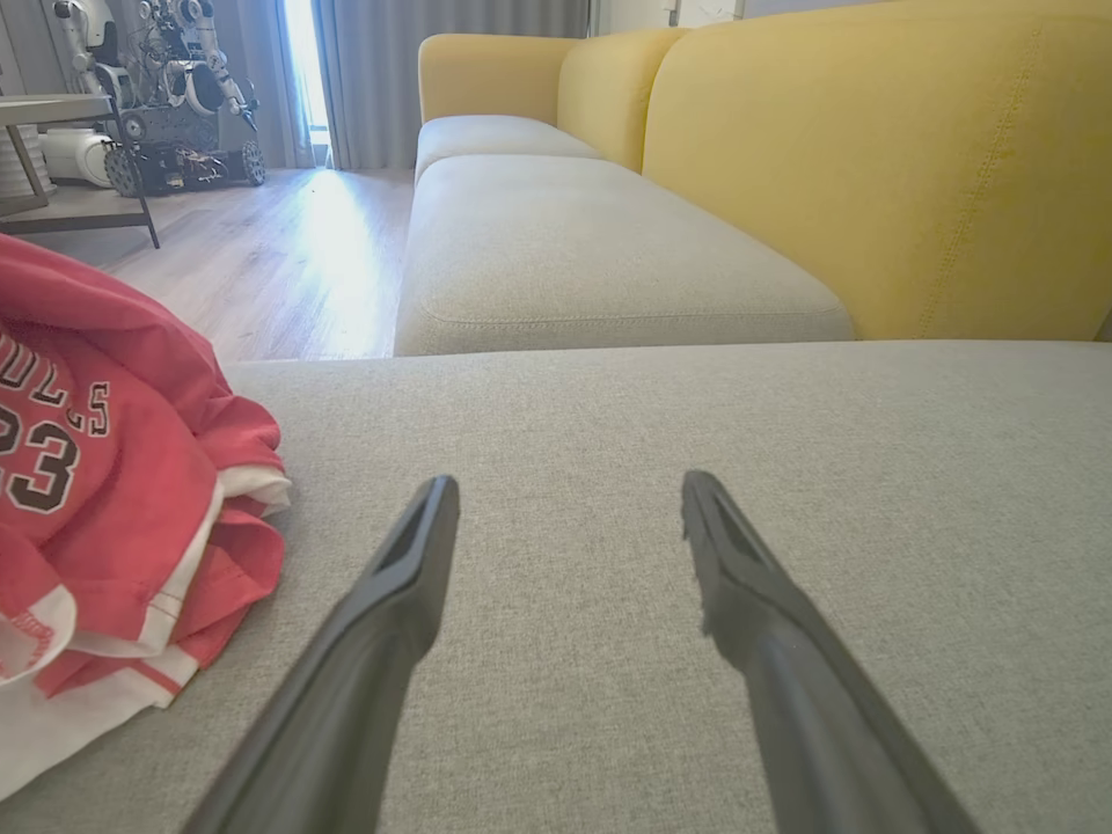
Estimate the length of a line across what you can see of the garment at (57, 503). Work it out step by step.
Physical span ≈ 17.4 cm
Endpoints: (57, 255), (57, 760)
Span in pixels = 760 − 255 = 505 px
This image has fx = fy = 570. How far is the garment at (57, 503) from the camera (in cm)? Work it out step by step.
Distance = focal length × physical span / span in pixels = 570 × 17.4 / 505 = 19.6 cm
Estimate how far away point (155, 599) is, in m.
0.187
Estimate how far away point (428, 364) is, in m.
0.438
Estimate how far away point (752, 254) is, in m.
0.792
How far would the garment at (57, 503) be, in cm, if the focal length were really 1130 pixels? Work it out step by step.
Distance = focal length × physical span / span in pixels = 1130 × 17.4 / 505 = 38.9 cm
